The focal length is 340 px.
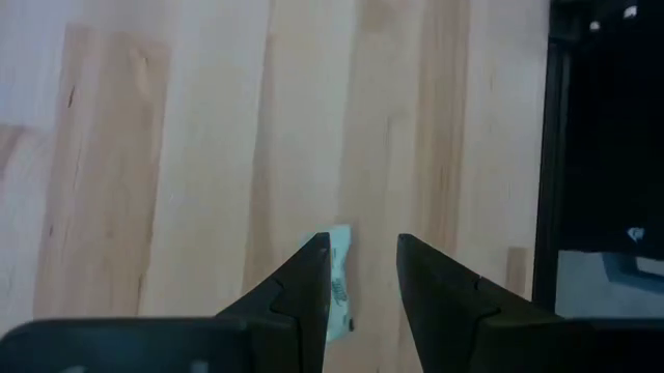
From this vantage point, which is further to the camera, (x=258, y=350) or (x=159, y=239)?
(x=159, y=239)

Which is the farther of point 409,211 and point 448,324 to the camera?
point 409,211

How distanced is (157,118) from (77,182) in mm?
44

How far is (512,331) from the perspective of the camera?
4.9 cm

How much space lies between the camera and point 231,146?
0.168m

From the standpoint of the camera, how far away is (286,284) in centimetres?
7.1

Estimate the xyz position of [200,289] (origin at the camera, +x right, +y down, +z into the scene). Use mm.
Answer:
(-66, 48, 163)

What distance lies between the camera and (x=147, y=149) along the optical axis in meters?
0.157

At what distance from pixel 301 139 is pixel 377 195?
0.173 ft

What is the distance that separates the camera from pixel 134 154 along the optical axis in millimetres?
155

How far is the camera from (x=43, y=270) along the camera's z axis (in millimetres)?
144

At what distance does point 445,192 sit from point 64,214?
0.196 meters

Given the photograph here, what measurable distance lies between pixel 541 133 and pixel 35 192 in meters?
0.285

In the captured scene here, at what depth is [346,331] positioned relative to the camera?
18.5cm

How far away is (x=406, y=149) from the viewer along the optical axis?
0.646 ft

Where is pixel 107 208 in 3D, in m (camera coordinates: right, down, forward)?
(-0.104, 0.008, 0.152)

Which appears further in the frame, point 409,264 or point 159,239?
point 159,239
